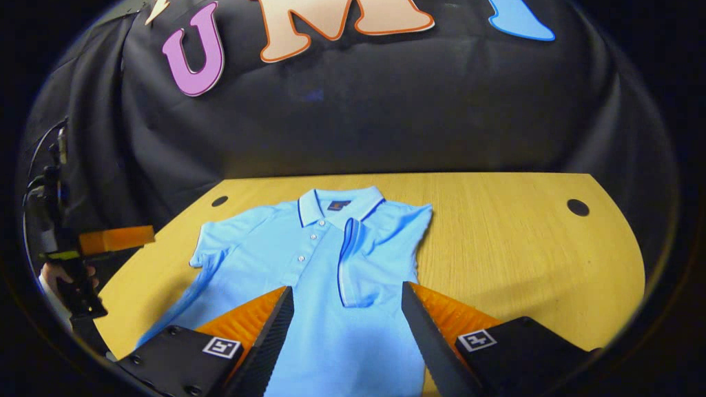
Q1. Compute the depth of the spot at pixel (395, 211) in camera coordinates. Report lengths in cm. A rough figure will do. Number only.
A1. 35

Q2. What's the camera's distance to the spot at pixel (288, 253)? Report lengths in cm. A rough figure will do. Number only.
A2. 32

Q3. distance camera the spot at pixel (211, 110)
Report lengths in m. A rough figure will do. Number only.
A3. 0.46

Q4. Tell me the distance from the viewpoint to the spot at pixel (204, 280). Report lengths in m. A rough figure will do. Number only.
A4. 0.28

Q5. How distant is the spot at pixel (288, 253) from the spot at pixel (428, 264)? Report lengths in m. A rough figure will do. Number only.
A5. 0.21

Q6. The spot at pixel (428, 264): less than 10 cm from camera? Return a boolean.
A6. False

